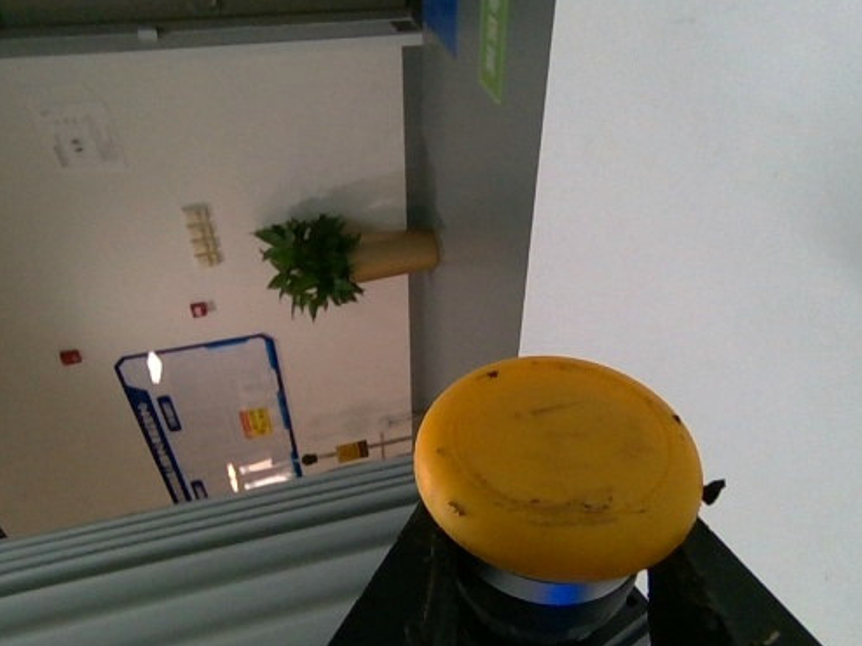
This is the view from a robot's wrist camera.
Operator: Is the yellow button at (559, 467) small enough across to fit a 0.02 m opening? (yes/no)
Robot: no
